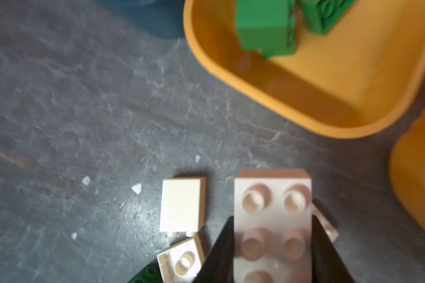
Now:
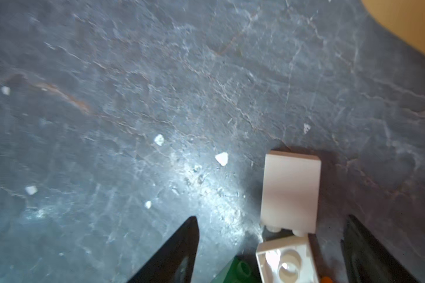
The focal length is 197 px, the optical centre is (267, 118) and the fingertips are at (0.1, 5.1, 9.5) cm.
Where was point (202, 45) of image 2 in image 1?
[123, 107]
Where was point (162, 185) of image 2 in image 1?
[87, 217]
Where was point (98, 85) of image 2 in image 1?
[35, 142]
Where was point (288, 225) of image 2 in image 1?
[180, 229]
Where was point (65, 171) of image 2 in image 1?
out of view
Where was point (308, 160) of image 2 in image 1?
[192, 180]
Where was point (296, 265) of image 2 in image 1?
[188, 259]
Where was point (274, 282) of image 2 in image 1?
[175, 278]
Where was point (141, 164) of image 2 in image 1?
[69, 202]
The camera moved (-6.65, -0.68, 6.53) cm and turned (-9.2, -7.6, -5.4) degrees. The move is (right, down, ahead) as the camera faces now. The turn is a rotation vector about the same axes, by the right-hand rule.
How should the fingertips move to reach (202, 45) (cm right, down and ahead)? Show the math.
Same point in image 1: (123, 107)
Lens distortion: small
With the camera's turn undone = (123, 107) rotated by (9.2, 7.6, 5.4) degrees = (160, 65)
Parallax in x = 160 - 202 = -42 px
Pixels from centre = 160 - 267 = -107 px
Depth = (focal length * move right - pixels from centre * move ahead) / parallax = (197 * (-6.65) - (-107) * 6.53) / (-42) = (-1310.05 - (-698.71)) / (-42) = -611.34 / (-42) = 14.6 cm
Right of the camera ~ -4.8 cm
Down from the camera ~ -5.0 cm
Offset = (right, down, depth) - fingertips = (-4.8, -5.0, 14.6) - (0.1, 5.1, 9.5) = (-4.9, -10.1, 5.1) cm
Is that point where the fingertips would close? no
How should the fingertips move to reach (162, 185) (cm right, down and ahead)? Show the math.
Same point in image 1: (87, 217)
Lens distortion: small
With the camera's turn undone = (87, 217) rotated by (9.2, 7.6, 5.4) degrees = (132, 159)
Parallax in x = 132 - 162 = -30 px
Pixels from centre = 132 - 267 = -135 px
Depth = (focal length * move right - pixels from centre * move ahead) / parallax = (197 * (-6.65) - (-135) * 6.53) / (-30) = (-1310.05 - (-881.55)) / (-30) = -428.5 / (-30) = 14.3 cm
Right of the camera ~ -7.7 cm
Down from the camera ~ 4.5 cm
Offset = (right, down, depth) - fingertips = (-7.7, 4.5, 14.3) - (0.1, 5.1, 9.5) = (-7.8, -0.6, 4.8) cm
Is that point where the fingertips would close? no
